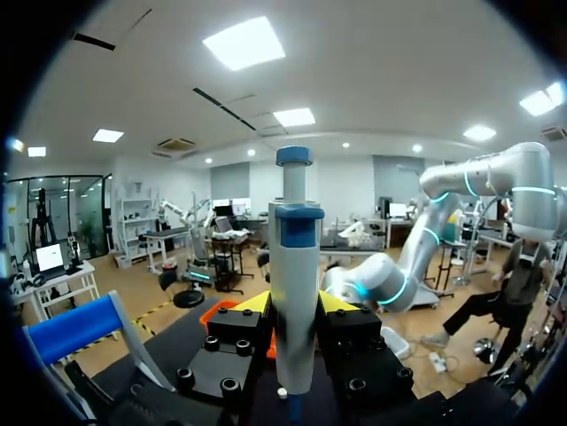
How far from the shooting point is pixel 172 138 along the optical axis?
2962mm

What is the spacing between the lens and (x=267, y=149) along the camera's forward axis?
439.3 cm

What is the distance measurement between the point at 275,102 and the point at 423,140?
314.5 cm

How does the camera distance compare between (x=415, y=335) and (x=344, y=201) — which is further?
(x=344, y=201)

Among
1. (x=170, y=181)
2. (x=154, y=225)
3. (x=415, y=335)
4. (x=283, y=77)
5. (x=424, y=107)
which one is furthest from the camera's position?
(x=170, y=181)

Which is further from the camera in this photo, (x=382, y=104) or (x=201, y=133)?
(x=201, y=133)

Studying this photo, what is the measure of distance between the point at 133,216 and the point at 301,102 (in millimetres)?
4399

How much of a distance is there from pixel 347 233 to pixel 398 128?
2.43m

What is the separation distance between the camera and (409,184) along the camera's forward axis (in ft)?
15.24

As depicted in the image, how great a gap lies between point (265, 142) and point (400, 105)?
110.83 inches

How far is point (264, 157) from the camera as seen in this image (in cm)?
512.8

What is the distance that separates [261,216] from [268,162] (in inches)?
71.34

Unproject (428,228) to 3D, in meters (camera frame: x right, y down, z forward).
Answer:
(0.374, 0.018, 0.421)

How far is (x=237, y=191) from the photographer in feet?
18.61

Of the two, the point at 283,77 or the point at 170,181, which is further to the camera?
the point at 170,181

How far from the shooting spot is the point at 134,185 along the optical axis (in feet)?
10.74

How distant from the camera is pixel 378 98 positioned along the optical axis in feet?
6.50

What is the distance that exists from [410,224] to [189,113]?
5250mm

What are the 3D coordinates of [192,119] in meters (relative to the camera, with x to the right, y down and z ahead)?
(-1.620, -1.665, 2.408)

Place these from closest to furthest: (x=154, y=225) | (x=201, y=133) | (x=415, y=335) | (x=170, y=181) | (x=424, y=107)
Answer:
(x=415, y=335) → (x=424, y=107) → (x=201, y=133) → (x=154, y=225) → (x=170, y=181)

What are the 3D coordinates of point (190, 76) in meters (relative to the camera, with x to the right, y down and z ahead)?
(-1.119, -1.585, 1.359)

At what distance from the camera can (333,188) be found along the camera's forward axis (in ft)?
16.64

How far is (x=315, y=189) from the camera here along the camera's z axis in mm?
5141
